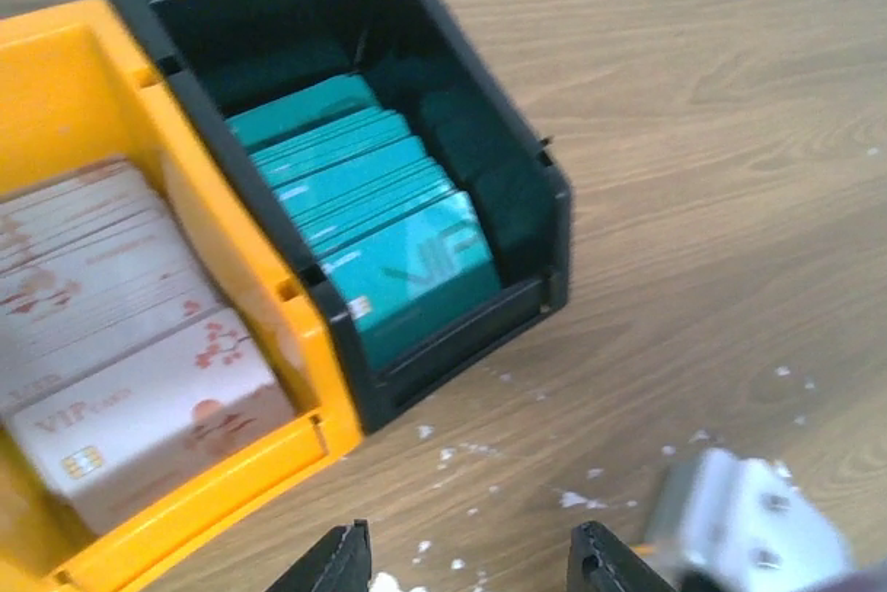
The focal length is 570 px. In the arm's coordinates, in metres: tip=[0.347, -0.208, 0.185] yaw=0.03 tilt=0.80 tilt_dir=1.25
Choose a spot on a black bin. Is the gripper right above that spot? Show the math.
Black bin: pixel (230, 56)
Going straight down, the gripper lands at: (340, 541)
Error right in the image: about -0.063 m
Error up in the image: about 0.200 m
Image right, in the arm's axes = (cos(yaw), sin(yaw)) = (cos(0.03), sin(0.03)) = (1.000, 0.030)
Image up, in the arm's axes = (-sin(yaw), cos(yaw)) = (-0.030, 1.000)
Move = error right * image right + error up * image up = -0.063 * (1.000, 0.030) + 0.200 * (-0.030, 1.000) = (-0.069, 0.198) m
Target = tip + move = (0.347, -0.208) + (-0.069, 0.198) = (0.278, -0.010) m
Distance to move = sqrt((-0.069)^2 + 0.198^2) = 0.210 m
Lined up (within 0.02 m)? 0.210 >= 0.02, so no
